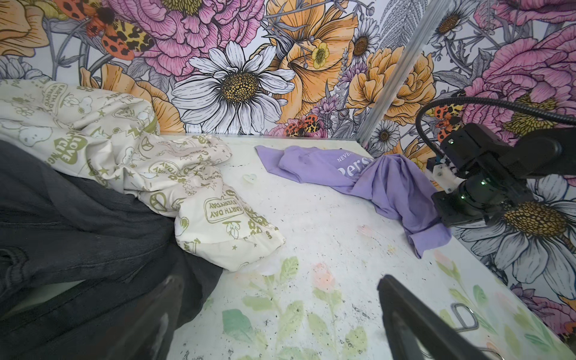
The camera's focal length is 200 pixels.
> How much distance separates the camera from the point at (376, 134) in centimetres? Roughly is fine. Number only.
85
> How much distance separates the camera from the point at (515, 220) in centimetres? Roughly is fine. Number only.
52
> How much distance separates the camera from the point at (476, 325) in centimetres? Roughly is fine. Number only.
38
> How much distance separates the camera from the point at (357, 329) in centimetres? Roughly is fine. Number only.
31
> How much distance separates the camera from the point at (295, 45) in centimetres? Roughly is fine. Number only.
55
> How much distance separates the camera from the point at (206, 169) in centimetres? Roughly is fine. Number only.
38
> I want to know how far the point at (428, 121) is from the camera. In centimetres, please. Roughly is fine. Number only.
68
> Please estimate how far the point at (476, 325) lies from the point at (376, 134). In centimetres, please. Roughly is fine. Number only.
63
